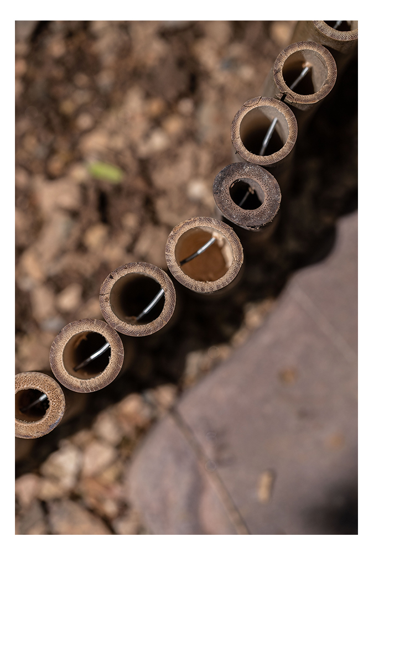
(1) Quick check: width of the cut bamboo end at <209, 259>?
A: 0.6 cm
B: 2.8 cm
C: 0.3 cm
D: 1.3 cm
Solution: B: 2.8 cm
